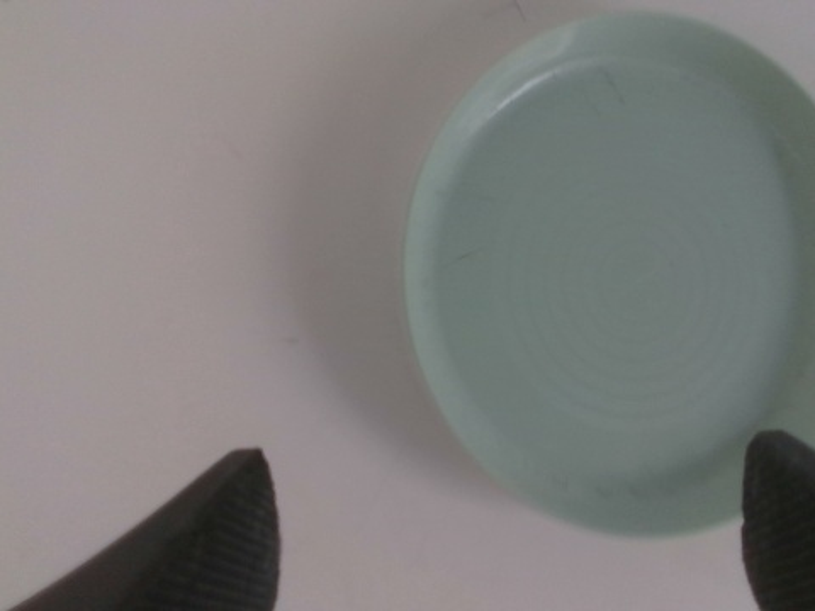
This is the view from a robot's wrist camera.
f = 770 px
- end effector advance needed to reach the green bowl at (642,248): 18 centimetres.
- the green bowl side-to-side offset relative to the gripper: Right by 6 centimetres.
